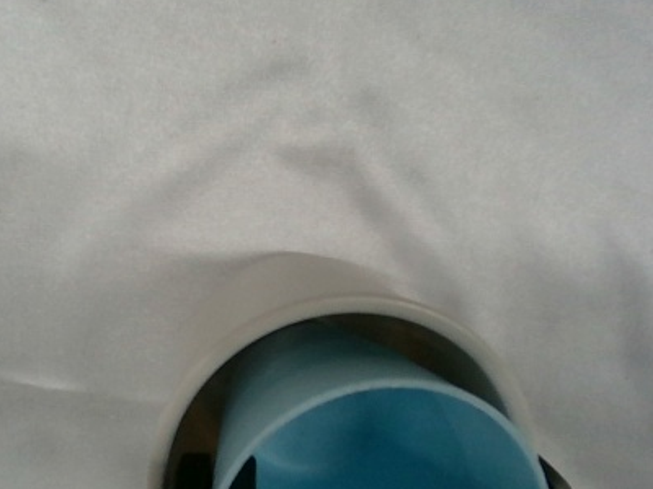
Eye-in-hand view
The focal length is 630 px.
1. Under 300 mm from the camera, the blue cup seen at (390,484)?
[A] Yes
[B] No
[A] Yes
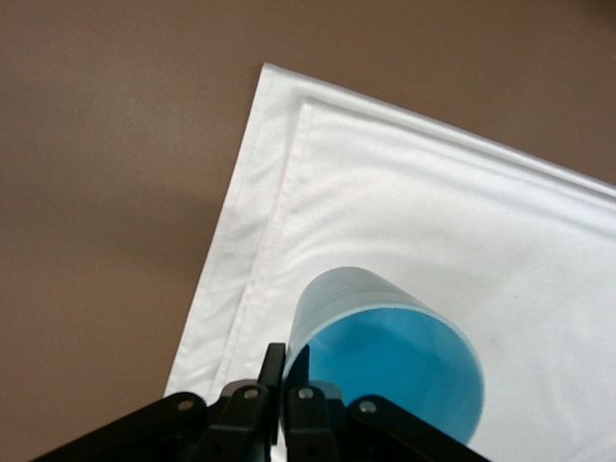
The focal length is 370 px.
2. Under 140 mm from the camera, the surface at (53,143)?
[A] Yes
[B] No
[B] No
